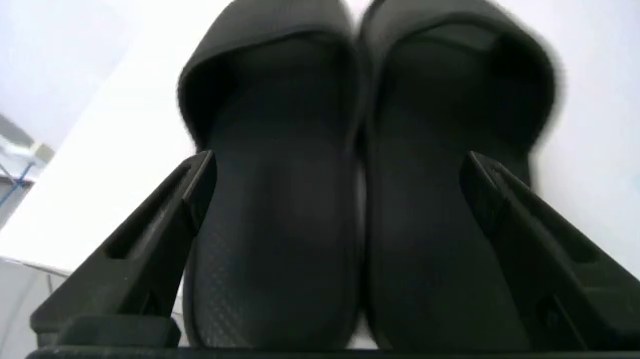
Q1. Compute the norm of the vector from the spot at pixel (408, 173) to the spot at pixel (380, 195). Measure in inches.
A1. 0.8 in

Q2. Let me know the depth of the spot at pixel (229, 25). Measure in inches.
A2. 7.3 in

Q3. Could you estimate how far the spot at pixel (233, 132) is from the camera? Measure in inches.
A3. 7.7 in

Q4. Please determine how far apart the spot at pixel (272, 107) and the spot at pixel (189, 116) are. Measure in inches.
A4. 1.9 in

Q5. Give me the range from the camera to the spot at pixel (272, 107). Measure in inches.
A5. 7.9 in

Q6. From where this photo was taken, how far away is the spot at pixel (351, 141)? Measure in inches.
A6. 7.3 in

Q7. I need to know: is the spot at pixel (189, 116) over 3.9 in from the camera? Yes or no?
A7. yes

